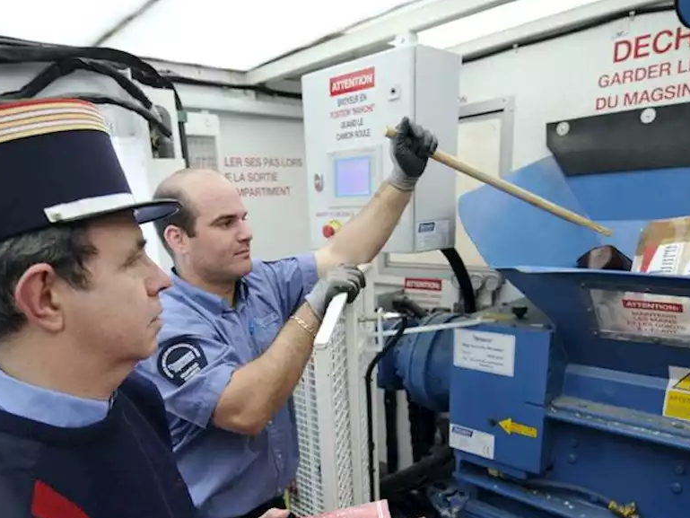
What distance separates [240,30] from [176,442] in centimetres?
157

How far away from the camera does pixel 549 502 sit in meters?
1.35

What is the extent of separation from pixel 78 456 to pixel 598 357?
1189mm

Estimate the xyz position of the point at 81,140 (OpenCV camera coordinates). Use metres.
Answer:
(-0.36, -0.17, 0.73)

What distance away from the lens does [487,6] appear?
1.55m

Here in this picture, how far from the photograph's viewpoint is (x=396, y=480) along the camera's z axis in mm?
2067

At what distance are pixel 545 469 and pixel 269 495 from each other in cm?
80

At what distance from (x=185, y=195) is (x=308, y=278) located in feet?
1.51

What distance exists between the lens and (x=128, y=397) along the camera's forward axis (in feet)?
3.04

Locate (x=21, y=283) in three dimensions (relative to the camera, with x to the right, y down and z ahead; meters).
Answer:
(-0.39, 0.03, 0.66)

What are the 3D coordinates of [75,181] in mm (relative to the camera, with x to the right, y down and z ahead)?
(-358, -105, 706)

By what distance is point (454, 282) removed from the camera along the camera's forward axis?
2.22 meters

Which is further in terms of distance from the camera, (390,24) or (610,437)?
(390,24)

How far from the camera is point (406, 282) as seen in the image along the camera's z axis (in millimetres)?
2420

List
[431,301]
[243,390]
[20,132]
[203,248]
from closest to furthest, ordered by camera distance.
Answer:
[20,132] < [243,390] < [203,248] < [431,301]

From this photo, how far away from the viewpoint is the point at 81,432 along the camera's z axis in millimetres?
717

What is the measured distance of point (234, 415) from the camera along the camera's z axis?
105 cm

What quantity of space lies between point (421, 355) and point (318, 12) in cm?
135

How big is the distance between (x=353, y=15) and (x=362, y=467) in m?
1.62

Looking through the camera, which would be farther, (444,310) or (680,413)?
(444,310)

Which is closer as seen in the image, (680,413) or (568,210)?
(680,413)

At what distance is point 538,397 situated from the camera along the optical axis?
50.5 inches

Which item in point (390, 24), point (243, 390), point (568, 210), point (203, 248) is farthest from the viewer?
point (390, 24)
